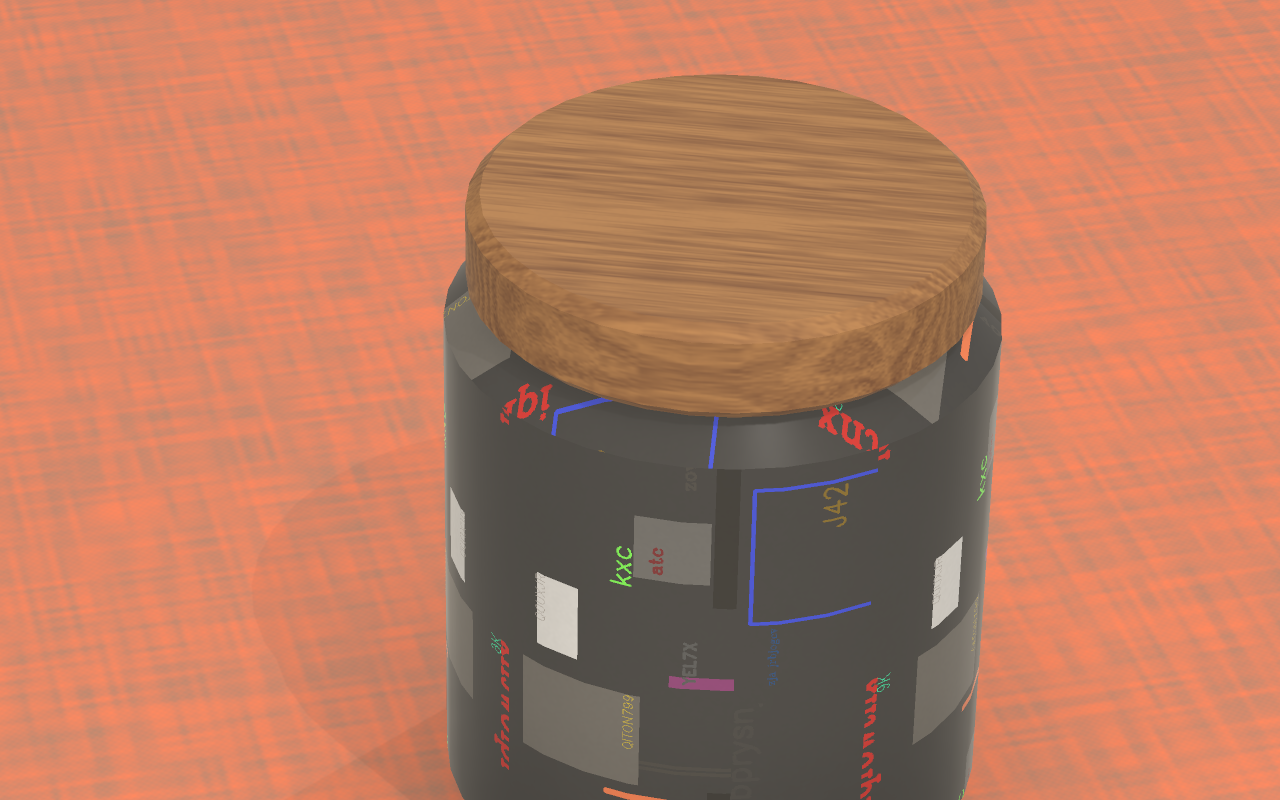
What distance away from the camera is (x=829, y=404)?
0.61 meters

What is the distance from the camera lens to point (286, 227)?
0.82 metres

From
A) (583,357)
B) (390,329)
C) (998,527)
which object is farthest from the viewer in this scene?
(390,329)

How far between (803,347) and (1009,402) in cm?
17.7

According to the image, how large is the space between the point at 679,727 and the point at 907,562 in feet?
0.13

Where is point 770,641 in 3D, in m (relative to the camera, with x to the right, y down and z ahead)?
(0.018, 0.034, 0.629)

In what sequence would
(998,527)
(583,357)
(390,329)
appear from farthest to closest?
(390,329), (998,527), (583,357)

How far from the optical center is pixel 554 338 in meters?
0.61

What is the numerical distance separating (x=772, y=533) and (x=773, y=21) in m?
0.29

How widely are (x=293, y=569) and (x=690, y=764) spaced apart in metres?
0.12

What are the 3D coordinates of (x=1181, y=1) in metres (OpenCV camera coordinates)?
(0.108, -0.080, 0.905)

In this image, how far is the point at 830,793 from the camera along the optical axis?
64.7cm

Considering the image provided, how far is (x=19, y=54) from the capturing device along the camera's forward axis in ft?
2.88

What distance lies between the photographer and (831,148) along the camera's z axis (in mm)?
647

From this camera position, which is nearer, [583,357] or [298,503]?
[583,357]

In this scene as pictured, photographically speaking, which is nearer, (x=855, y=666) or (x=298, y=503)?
(x=855, y=666)

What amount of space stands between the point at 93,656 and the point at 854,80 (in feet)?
0.76

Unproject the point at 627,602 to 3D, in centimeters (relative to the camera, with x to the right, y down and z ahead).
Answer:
(-0.2, 2.8, 62.7)

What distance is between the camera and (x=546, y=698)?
644mm

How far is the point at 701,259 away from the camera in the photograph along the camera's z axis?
620mm

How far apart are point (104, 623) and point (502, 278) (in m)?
0.13

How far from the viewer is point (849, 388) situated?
0.61 meters
